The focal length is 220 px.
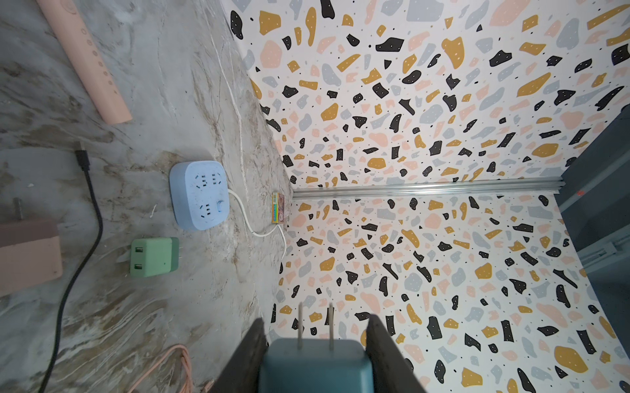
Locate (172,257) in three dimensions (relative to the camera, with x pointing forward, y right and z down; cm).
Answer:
(27.5, -17.3, 6.2)

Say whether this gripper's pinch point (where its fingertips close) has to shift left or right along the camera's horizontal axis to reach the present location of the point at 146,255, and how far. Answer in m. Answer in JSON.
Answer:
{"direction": "left", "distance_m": 0.183}

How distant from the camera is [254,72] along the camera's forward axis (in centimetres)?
56.9

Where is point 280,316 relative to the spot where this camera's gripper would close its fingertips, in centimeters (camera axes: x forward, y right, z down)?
(61.5, -9.8, 28.8)

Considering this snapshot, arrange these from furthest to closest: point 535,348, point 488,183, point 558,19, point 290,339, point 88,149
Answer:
1. point 488,183
2. point 535,348
3. point 558,19
4. point 88,149
5. point 290,339

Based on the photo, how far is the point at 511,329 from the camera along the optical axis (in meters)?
0.62

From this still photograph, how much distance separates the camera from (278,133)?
2.359ft

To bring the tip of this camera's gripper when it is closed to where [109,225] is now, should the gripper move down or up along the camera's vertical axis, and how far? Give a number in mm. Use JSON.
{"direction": "up", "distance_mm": 30}

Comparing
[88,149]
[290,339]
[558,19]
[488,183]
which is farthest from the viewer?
[488,183]

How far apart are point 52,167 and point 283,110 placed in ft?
1.76

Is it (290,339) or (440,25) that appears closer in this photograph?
(290,339)

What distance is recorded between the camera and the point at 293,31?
1.622 ft

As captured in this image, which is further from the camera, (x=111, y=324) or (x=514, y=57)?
(x=514, y=57)

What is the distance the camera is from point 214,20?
1.355 ft

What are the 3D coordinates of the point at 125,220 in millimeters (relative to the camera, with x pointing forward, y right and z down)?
(247, -208, 16)

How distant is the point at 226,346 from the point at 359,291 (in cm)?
44.0

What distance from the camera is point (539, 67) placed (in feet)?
1.70

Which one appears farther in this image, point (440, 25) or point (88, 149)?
point (440, 25)

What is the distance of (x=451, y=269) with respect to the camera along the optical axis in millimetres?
724

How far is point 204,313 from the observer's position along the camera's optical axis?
14.48 inches

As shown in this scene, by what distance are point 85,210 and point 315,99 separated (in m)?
0.54

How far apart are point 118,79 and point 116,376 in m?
0.30

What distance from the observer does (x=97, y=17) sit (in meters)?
0.23

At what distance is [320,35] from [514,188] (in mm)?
843

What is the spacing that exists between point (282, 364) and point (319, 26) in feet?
1.91

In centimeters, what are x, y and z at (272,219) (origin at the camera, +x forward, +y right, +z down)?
(66.1, -11.6, 4.2)

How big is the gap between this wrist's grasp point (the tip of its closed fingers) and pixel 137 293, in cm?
26.5
